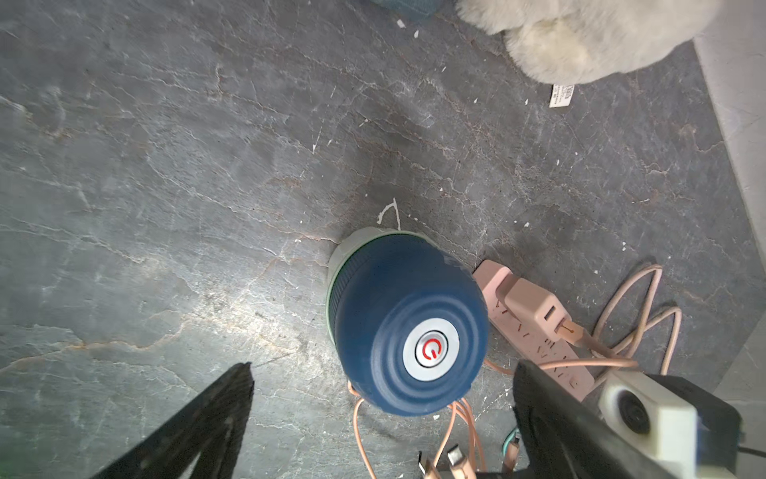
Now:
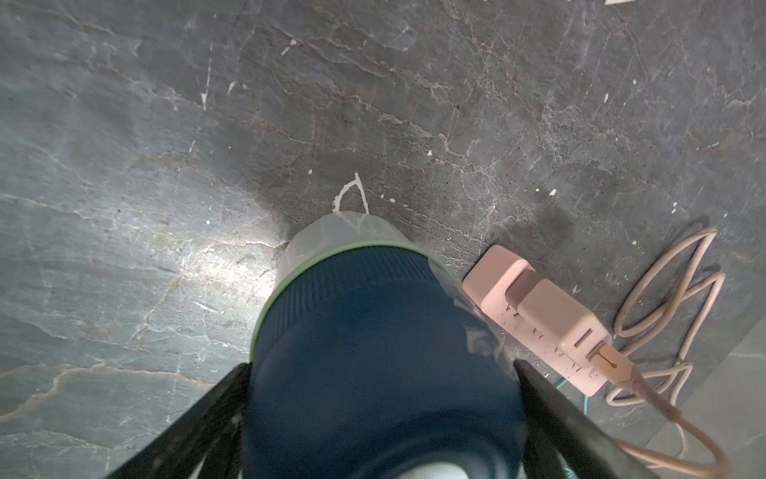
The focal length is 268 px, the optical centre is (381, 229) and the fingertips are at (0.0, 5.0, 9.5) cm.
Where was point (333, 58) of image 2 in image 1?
[387, 130]
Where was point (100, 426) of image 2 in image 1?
[197, 371]
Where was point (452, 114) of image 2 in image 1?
[455, 166]
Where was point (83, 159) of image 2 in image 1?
[243, 176]
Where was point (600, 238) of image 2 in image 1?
[567, 264]
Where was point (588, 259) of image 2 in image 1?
[560, 281]
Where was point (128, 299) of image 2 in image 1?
[242, 269]
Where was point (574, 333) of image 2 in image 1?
[543, 308]
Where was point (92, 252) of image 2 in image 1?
[231, 234]
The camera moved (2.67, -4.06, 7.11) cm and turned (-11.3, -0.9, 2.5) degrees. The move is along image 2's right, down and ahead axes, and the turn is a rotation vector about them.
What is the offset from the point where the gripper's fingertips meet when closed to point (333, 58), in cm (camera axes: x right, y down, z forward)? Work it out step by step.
Match in image 1: (387, 130)
Lens distortion: small
With the camera's turn undone = (387, 130) rotated by (11.3, 0.9, -2.5) degrees = (386, 64)
Parallax in x = 386 - 333 = 53 px
Pixels from centre = 386 - 381 = 5 px
Depth = (focal length * move right - pixels from centre * move ahead) / parallax = (268 * 2.67 - 5 * 7.11) / 53 = (715.56 - 35.55) / 53 = 680.01 / 53 = 12.8 cm
Right of the camera ≈ -2.3 cm
Down from the camera ≈ -7.6 cm
From the fingertips = (right, down, depth) - fingertips = (-2.3, -7.6, 12.8) - (0.0, 5.0, 9.5) = (-2.3, -12.6, 3.3) cm
If I closed now, would that point be between the fingertips? no
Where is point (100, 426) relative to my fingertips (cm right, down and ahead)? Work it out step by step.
Match in image 1: (197, 371)
Lens distortion: small
With the camera's turn undone = (197, 371) rotated by (11.3, 0.9, -2.5) degrees = (222, 315)
Parallax in x = 222 - 100 = 122 px
Pixels from centre = 222 - 381 = -159 px
Depth = (focal length * move right - pixels from centre * move ahead) / parallax = (268 * 2.67 - (-159) * 7.11) / 122 = (715.56 - (-1130.49)) / 122 = 1846.05 / 122 = 15.1 cm
Right of the camera ≈ -15.9 cm
Down from the camera ≈ 10.4 cm
From the fingertips = (right, down, depth) - fingertips = (-15.9, 10.4, 15.1) - (0.0, 5.0, 9.5) = (-15.9, 5.4, 5.6) cm
If I closed now, would that point be between the fingertips? no
